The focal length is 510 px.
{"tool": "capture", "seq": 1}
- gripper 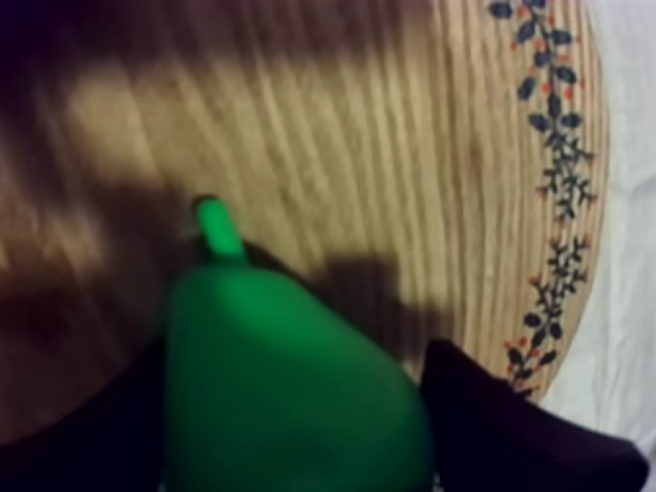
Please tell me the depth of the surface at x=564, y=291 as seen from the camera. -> Approximately 6.3 inches.
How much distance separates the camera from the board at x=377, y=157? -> Roughly 5.3 inches.
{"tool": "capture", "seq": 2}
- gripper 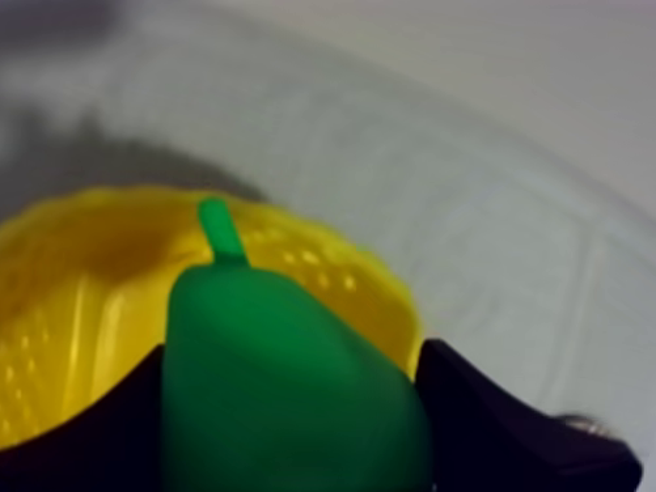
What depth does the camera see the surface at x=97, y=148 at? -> About 11.0 inches from the camera.
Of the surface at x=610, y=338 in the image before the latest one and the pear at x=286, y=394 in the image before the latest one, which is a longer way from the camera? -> The surface at x=610, y=338 in the image before the latest one lies farther out.
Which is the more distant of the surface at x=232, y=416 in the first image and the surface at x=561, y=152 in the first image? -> That would be the surface at x=561, y=152 in the first image.
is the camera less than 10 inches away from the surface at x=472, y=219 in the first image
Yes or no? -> Yes
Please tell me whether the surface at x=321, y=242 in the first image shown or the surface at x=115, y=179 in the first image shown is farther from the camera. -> Farther: the surface at x=321, y=242 in the first image shown
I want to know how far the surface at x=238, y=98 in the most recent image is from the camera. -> It's roughly 12.2 inches from the lens.
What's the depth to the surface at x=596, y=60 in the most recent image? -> I'd say 16.6 inches.
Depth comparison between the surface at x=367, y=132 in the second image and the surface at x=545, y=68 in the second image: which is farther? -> The more distant is the surface at x=545, y=68 in the second image.
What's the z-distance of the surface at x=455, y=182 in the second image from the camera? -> Approximately 14.2 inches.
